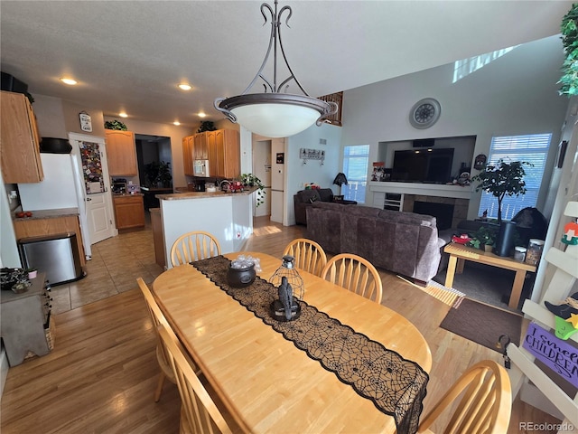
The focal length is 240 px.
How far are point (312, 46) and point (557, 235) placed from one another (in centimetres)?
253

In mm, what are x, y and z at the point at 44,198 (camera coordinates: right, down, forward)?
(-3279, -249, 3197)

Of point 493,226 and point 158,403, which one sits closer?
point 158,403

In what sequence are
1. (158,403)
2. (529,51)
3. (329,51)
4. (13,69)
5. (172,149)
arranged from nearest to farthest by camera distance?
(158,403) < (329,51) < (13,69) < (529,51) < (172,149)

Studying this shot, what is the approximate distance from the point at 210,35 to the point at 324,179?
547 cm

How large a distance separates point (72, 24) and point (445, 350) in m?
3.94

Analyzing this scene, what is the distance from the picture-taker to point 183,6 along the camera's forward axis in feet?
5.24

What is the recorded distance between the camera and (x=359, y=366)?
0.96 m

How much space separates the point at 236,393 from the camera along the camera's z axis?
844mm

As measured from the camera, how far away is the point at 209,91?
3352mm

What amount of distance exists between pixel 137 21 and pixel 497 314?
423 centimetres

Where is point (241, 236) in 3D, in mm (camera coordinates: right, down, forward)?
(-852, 349, 4281)

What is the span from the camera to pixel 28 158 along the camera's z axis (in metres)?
2.69

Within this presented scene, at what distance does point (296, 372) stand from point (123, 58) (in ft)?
10.1

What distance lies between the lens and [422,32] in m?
1.84

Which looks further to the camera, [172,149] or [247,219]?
[172,149]

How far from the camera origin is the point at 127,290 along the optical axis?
288cm

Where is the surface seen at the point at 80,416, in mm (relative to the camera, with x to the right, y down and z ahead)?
(-1262, 1207, 1443)

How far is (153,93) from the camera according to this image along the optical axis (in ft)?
11.5

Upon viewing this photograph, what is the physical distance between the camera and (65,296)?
275 cm

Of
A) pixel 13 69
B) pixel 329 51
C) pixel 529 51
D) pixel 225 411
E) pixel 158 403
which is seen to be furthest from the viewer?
pixel 529 51

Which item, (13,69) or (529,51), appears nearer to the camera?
(13,69)

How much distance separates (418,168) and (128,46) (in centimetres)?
622
